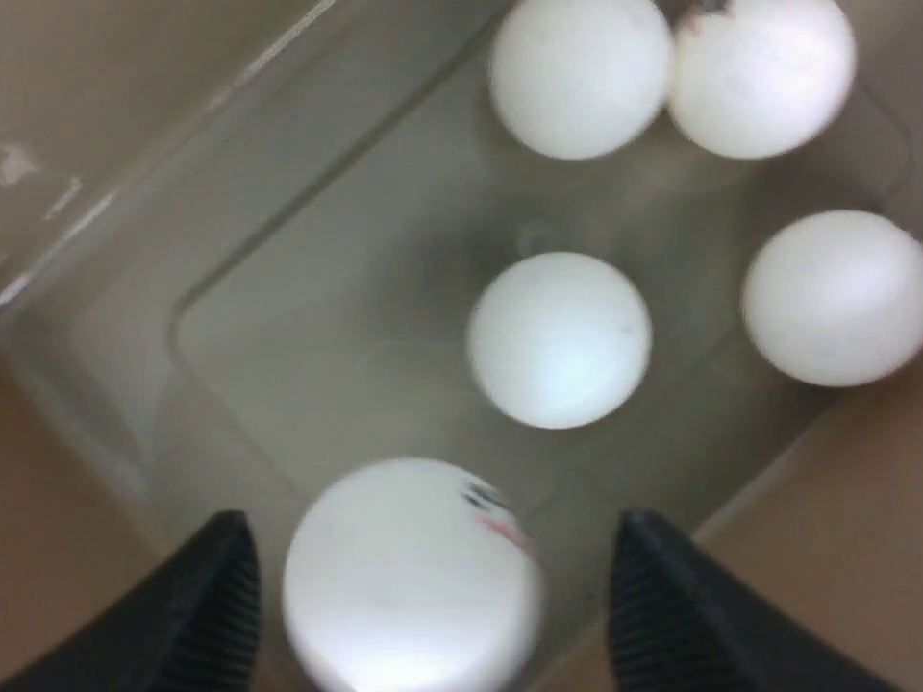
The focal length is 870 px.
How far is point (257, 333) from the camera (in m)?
0.21
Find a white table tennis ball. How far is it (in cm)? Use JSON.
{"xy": [842, 294], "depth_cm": 18.1}
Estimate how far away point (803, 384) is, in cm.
21.3
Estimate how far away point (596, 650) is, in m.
0.21
